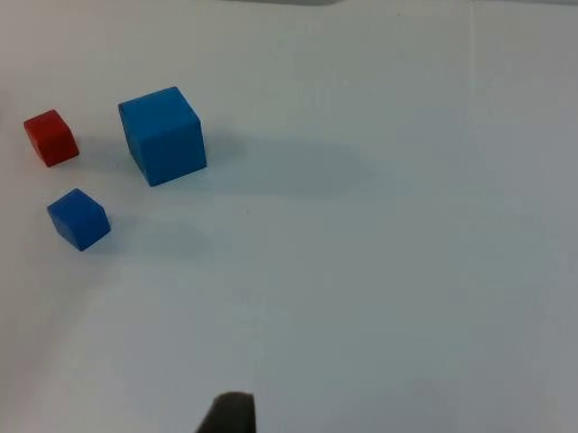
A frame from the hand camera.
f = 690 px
Estimate depth: point 129,202. Roughly is fine. Say it as you would aloud.
fifty-four centimetres
In terms of distance from the camera, does point 328,432 exceed point 502,50? Answer yes or no.
no
Where along the depth axis is point 492,132, counting from the camera? Roughly is fine. Say it as you would aloud.
fifty-nine centimetres
Check: point 394,180 nearer than 82 centimetres to camera? Answer yes or no.
yes
distance camera point 37,18
Roughly is fine. Say it as you would aloud.
seventy-two centimetres
What's the z-distance of point 56,50 from the camera? Roughly is fine. Say it as you would aloud.
sixty-eight centimetres
What is the distance between point 328,432 and point 56,50, measured point to point? Roughly is fine. Say it as you would aloud.
forty-seven centimetres
